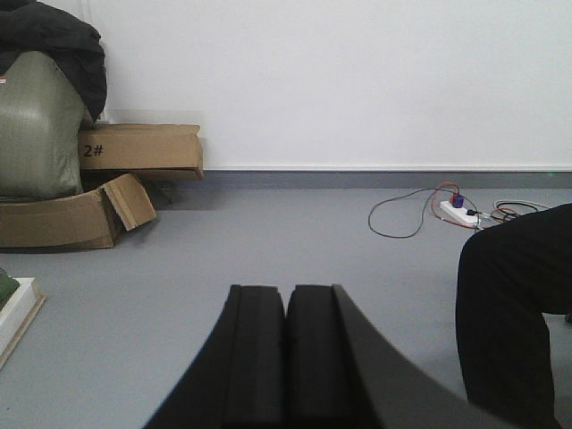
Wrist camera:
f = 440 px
What's the range from the camera to the white wall near <357, 80> (m)?

2.03

Is the spot at <498, 204> less than 1.3 m away from where the picture was taken? Reply YES or NO.

NO

how much behind the green sack near <36, 125> is the spot at <198, 78>
I need it in m.

0.43

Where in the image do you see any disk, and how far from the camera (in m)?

no disk in view

I need the actual distance from the spot at <394, 130> to the dark garment near <54, 40>, not the on-screen one. I need it in m.

1.51

